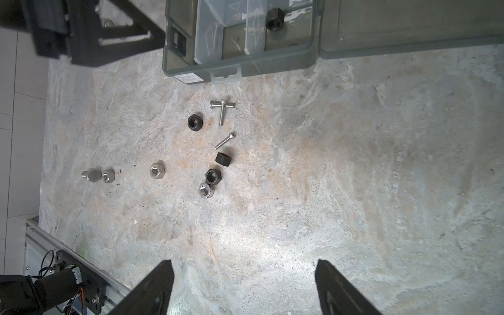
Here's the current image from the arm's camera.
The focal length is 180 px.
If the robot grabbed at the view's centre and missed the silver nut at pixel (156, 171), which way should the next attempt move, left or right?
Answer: Left
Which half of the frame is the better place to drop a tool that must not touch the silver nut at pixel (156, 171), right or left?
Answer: Right
